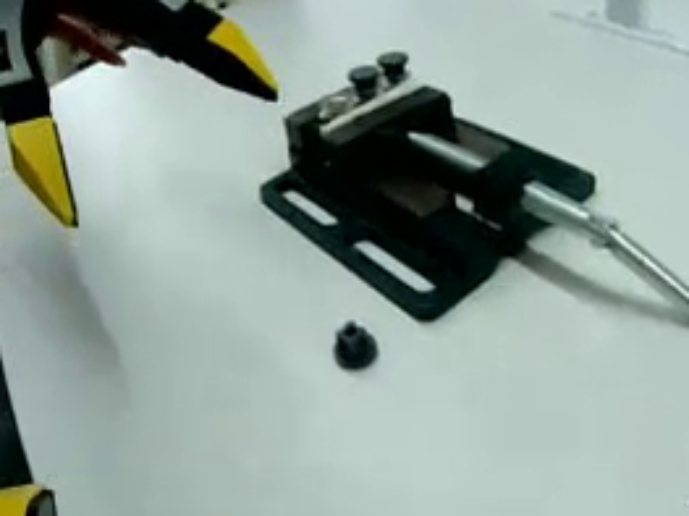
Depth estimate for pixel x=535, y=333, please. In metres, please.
Close to 0.224 m.
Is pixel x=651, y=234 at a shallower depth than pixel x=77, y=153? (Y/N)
Y
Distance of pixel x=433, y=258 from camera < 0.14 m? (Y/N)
N
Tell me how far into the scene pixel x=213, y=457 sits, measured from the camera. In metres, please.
About 0.206 m from the camera.
